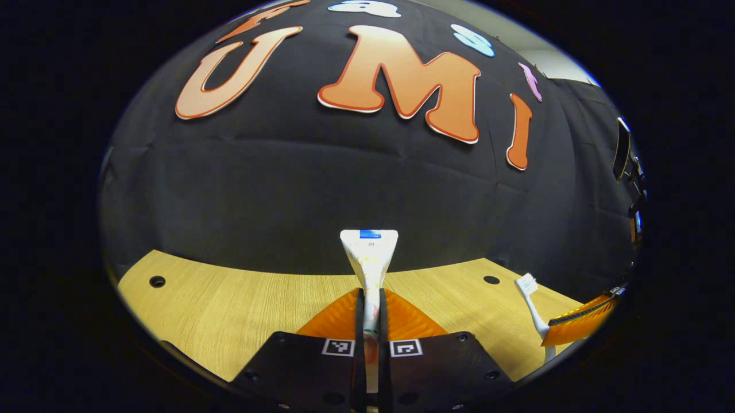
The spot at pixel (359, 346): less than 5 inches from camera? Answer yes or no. Yes
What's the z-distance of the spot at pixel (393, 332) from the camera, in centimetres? 7.6
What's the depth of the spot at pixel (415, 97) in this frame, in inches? 12.1
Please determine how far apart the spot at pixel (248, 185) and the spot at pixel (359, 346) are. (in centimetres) 34.3
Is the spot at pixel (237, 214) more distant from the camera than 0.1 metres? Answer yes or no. Yes
